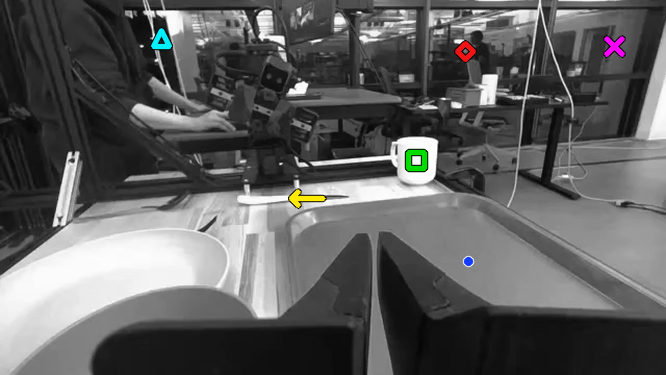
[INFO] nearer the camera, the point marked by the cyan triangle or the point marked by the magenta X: point marked by the cyan triangle
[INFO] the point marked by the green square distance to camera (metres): 0.73
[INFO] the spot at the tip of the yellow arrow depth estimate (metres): 0.68
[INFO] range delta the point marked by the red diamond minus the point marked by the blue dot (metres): 3.55
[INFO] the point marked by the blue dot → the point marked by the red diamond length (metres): 4.16
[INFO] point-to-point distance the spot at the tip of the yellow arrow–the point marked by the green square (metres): 0.28
